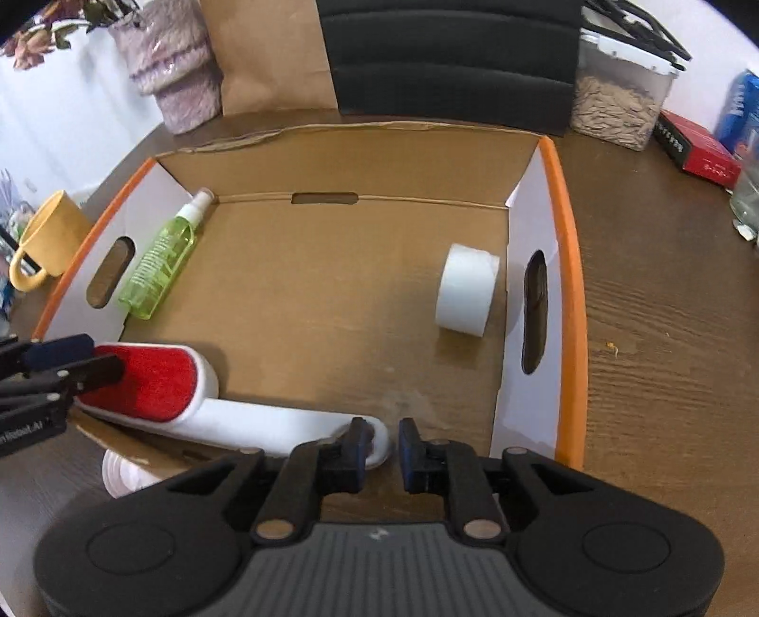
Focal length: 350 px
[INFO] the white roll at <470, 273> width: 0.026m
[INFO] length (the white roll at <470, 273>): 0.043m
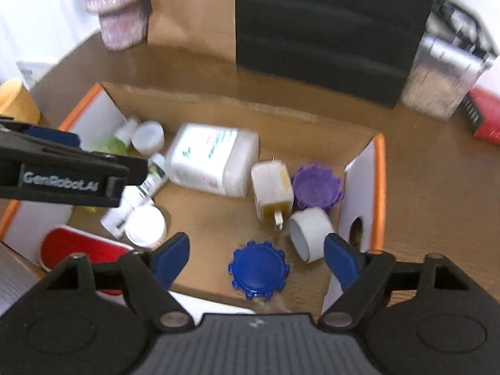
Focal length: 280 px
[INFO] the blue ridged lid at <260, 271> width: 0.054m
